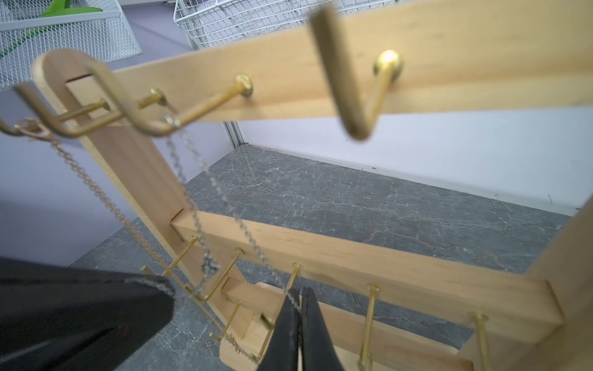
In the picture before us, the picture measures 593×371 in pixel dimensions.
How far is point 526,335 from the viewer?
0.274 feet

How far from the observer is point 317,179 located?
1.519 feet

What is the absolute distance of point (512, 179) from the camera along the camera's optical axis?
12.80 inches

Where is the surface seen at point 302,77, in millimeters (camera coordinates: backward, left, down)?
(-54, -1, -26)

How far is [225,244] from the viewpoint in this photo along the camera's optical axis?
0.459 ft

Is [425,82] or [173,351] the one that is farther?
[173,351]

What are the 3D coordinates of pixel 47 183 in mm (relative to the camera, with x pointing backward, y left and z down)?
(-414, 483, -3)

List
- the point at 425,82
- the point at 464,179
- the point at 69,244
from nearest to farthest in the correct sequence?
1. the point at 425,82
2. the point at 464,179
3. the point at 69,244

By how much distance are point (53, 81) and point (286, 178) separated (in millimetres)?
411

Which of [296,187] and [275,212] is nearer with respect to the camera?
[275,212]

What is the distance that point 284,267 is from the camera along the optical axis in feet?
0.41

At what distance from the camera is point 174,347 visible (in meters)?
0.27

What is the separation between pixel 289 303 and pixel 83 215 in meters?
0.60

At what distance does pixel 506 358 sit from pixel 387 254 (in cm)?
6.7

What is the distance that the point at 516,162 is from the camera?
0.31 m

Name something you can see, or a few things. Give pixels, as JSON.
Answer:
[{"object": "top-bar hook", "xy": [156, 128]}, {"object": "gold necklace", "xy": [91, 181]}, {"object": "silver necklace", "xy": [209, 266]}]

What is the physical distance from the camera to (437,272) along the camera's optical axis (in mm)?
96

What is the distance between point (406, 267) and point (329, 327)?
9.2 centimetres
